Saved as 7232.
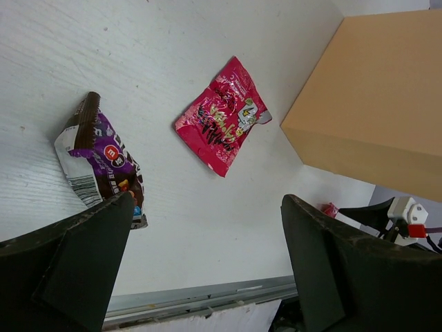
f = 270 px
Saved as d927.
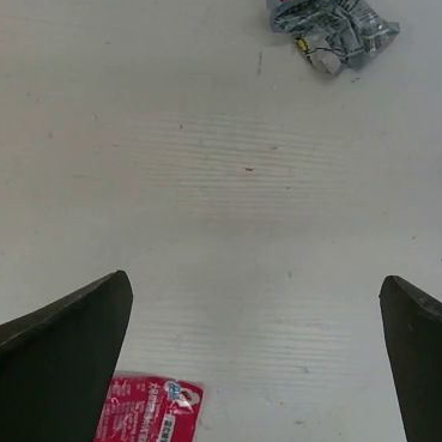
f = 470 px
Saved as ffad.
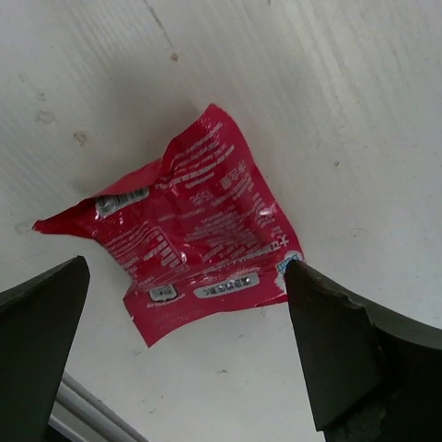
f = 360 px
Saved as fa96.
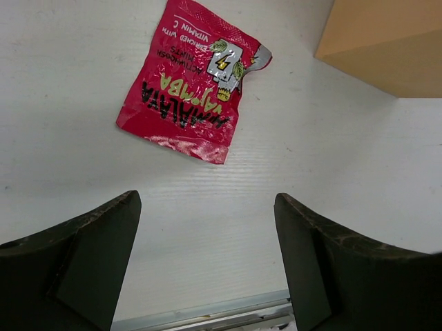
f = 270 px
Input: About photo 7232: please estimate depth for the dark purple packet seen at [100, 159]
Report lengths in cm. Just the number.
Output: 19.3
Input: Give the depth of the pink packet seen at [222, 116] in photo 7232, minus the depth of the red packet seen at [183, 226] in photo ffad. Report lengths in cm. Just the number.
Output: 13.7
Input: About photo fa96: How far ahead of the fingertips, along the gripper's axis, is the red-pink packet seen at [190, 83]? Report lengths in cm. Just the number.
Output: 9.5
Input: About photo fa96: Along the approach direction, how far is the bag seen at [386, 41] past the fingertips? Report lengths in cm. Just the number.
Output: 8.7
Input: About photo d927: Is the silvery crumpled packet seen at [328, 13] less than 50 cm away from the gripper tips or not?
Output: Yes.
